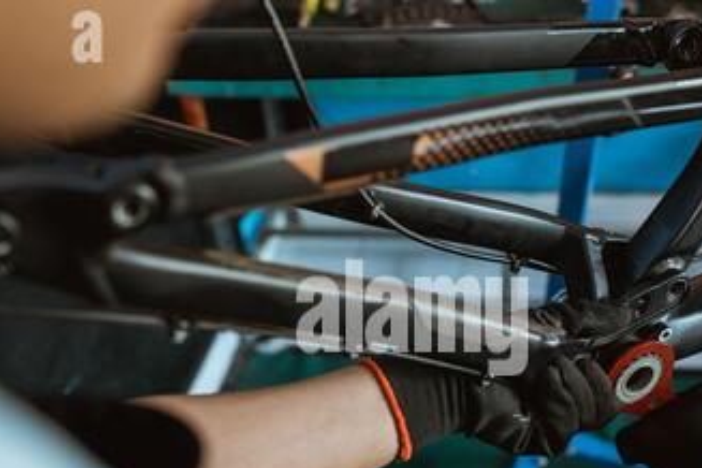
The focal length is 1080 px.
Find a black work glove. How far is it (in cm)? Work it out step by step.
Location: (505, 400)
Edges: (398, 417), (606, 376)
Span in the image = √((606 − 398)² + (417 − 376)²) = 212 px
Physical span ≈ 14.5 cm
Distance = focal length × physical span ÷ span in the image = 1080 × 14.5 ÷ 212 = 73.9 cm
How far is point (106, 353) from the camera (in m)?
1.25
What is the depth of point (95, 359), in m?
1.24
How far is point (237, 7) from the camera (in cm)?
125.2
